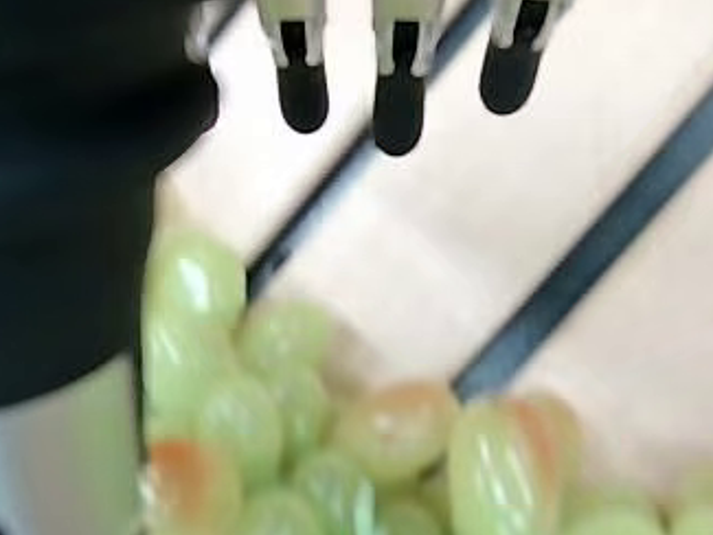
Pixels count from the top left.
From where the picture was taken, the point at (455, 310) is about 19.3 centimeters away.
Of the point at (161, 277) and the point at (121, 474), the one farther from the camera is the point at (161, 277).
The depth at the point at (288, 286) is 20.8 centimeters.
